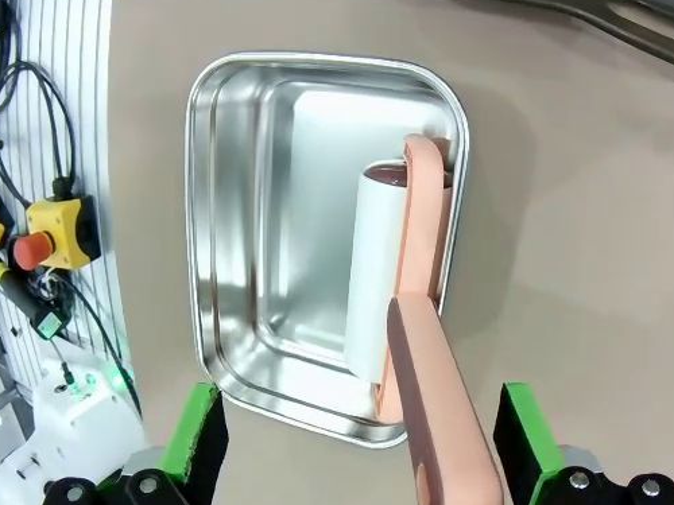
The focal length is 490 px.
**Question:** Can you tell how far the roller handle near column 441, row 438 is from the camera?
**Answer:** Estimated at 0.120 m.

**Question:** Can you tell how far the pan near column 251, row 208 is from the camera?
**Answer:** Estimated at 0.273 m.

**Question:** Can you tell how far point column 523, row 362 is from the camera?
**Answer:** Estimated at 0.250 m.

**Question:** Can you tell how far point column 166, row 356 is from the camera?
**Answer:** Estimated at 0.356 m.

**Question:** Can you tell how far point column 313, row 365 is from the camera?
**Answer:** Estimated at 0.291 m.

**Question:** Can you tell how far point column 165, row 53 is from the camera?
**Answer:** Estimated at 0.274 m.

